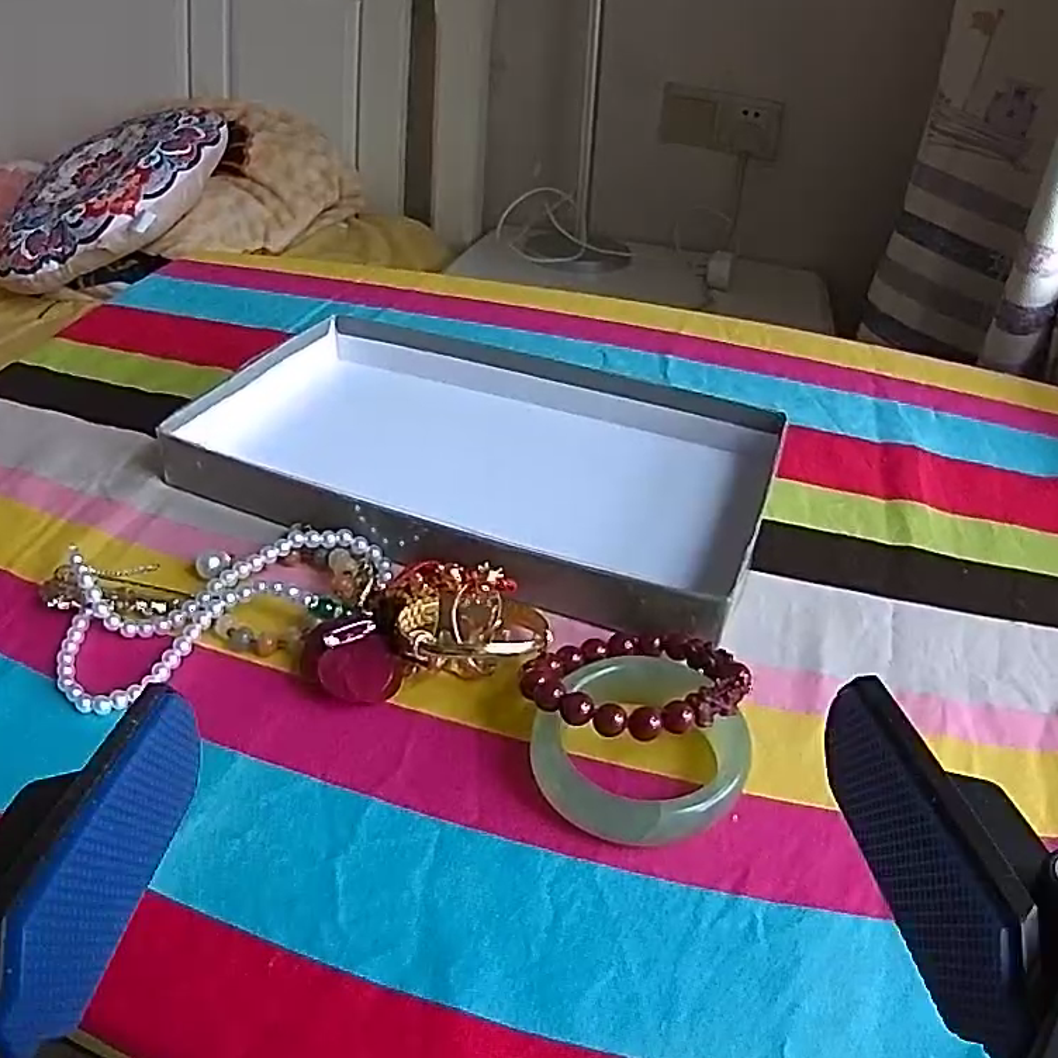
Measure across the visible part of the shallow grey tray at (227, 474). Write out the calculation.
True span ≈ 30.2 cm
Opposite edges: (192, 401), (756, 535)
Span in pixels = √((756 - 192)² + (535 - 401)²) = 580 px
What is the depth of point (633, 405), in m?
0.49
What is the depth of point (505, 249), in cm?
120.7
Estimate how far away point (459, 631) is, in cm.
32.5
